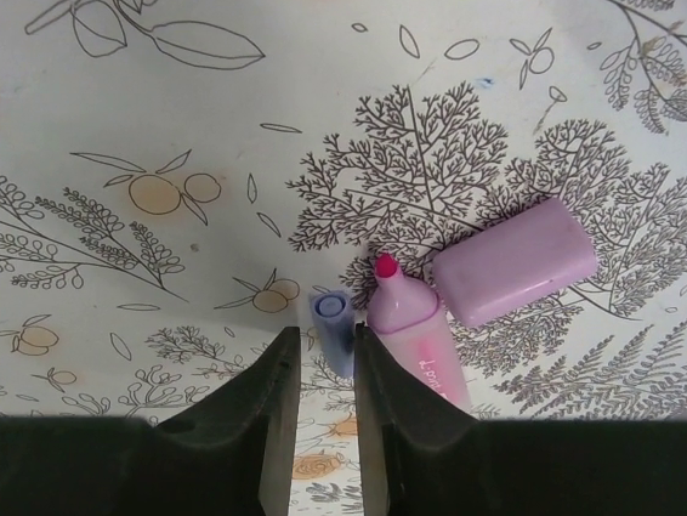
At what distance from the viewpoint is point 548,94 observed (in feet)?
0.375

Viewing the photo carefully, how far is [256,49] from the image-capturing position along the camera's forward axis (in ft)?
0.305

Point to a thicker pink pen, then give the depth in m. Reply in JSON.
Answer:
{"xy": [419, 341], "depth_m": 0.147}

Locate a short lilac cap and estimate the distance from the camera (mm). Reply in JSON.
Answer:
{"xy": [331, 319], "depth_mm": 137}

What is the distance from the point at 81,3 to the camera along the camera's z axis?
0.081 m

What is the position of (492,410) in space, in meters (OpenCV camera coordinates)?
(0.071, 0.073, 0.227)

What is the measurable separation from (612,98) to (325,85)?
7.2 cm

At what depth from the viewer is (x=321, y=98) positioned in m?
0.103

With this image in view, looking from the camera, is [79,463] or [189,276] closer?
[79,463]

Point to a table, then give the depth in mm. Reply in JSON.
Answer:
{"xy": [125, 98], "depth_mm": 93}

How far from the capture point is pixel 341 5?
0.298 ft

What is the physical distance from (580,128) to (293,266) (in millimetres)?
83

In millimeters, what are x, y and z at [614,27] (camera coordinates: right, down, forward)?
(59, -50, 107)

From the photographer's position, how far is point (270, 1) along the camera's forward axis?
3.45 inches

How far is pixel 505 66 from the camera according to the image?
0.351ft

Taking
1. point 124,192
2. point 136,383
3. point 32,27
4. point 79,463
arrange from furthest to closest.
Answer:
point 136,383, point 124,192, point 32,27, point 79,463

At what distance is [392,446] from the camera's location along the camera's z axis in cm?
6.0

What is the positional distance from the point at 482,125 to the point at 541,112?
1.5cm

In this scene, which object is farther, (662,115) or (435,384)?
(435,384)

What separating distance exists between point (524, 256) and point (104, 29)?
0.360 feet
